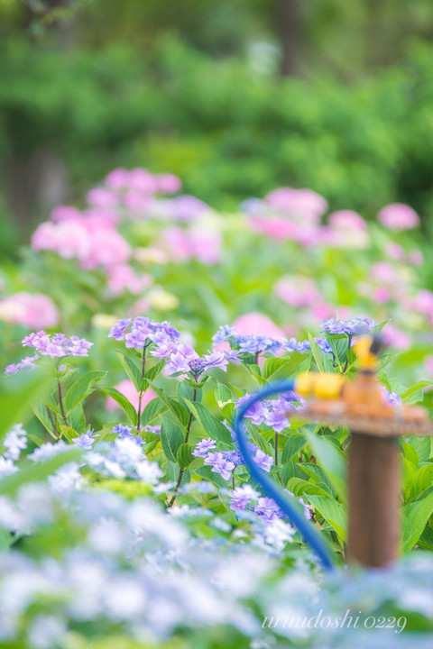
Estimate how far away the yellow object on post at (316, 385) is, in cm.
279.9
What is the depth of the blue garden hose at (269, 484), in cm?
288.2
